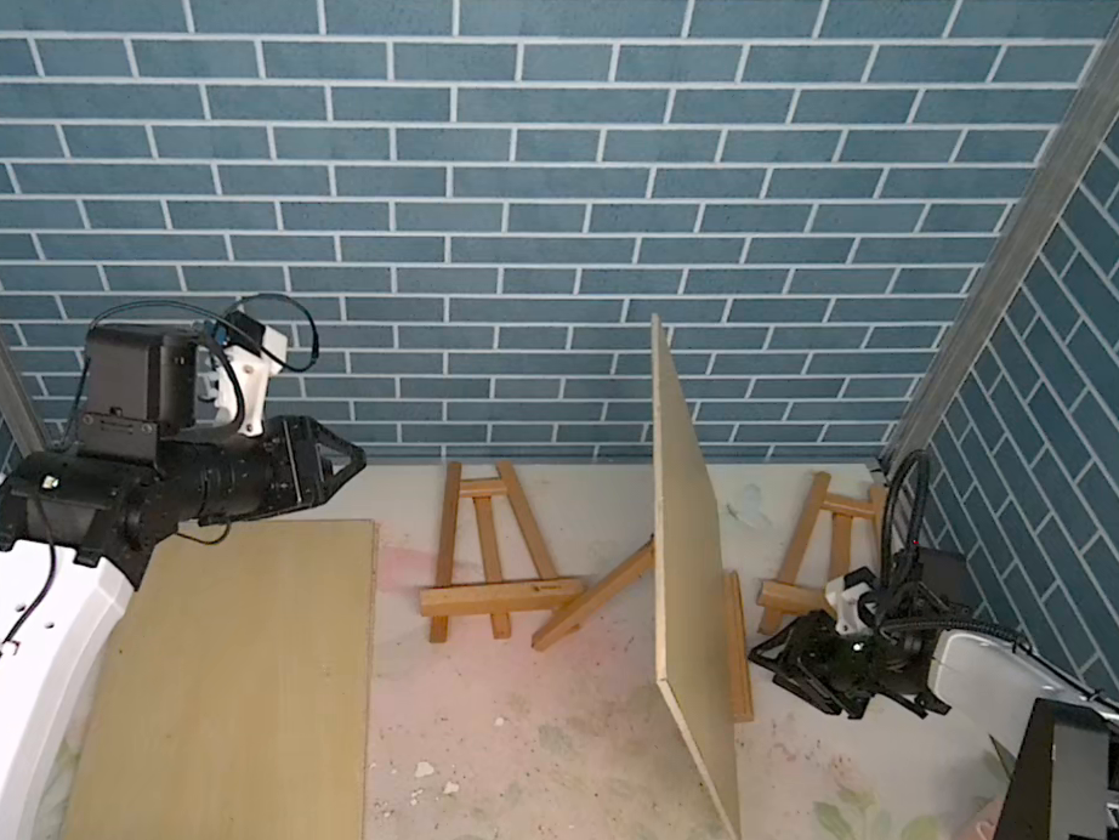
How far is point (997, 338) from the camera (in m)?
1.072
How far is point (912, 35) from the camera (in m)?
0.849
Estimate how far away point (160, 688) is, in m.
0.995
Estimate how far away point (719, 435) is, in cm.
124.2
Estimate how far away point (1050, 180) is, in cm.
93.5
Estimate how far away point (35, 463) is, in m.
0.502
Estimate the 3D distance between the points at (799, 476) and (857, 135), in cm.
44.9
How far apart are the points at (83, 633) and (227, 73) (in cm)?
64.2
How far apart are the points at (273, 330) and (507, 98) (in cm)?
40.7
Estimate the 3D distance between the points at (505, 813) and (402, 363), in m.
0.565
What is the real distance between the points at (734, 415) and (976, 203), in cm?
35.9
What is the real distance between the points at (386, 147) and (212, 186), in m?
0.193
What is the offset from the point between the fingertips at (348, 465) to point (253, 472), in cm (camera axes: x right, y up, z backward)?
-5.6, -1.4, 10.2
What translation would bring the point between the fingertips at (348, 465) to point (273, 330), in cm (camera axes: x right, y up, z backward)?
-5.0, 9.5, 5.6
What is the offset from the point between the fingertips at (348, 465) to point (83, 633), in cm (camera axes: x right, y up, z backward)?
-11.7, -11.0, 24.2
